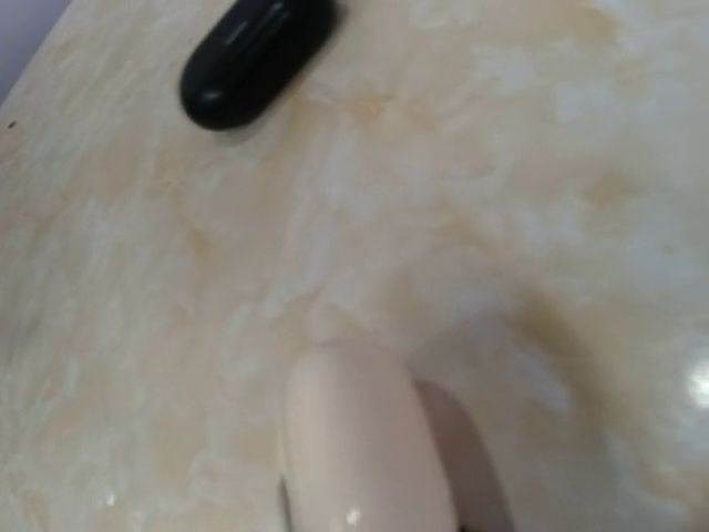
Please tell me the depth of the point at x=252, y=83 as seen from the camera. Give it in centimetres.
About 17.7 cm

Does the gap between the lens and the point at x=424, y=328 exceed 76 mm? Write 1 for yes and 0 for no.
1

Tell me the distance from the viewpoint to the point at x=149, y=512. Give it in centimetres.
About 15.7 cm

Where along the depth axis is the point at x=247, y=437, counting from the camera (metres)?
About 0.144 m

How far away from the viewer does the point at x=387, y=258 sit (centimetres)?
About 13.6 cm

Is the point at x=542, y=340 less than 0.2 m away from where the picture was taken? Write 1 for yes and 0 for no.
1

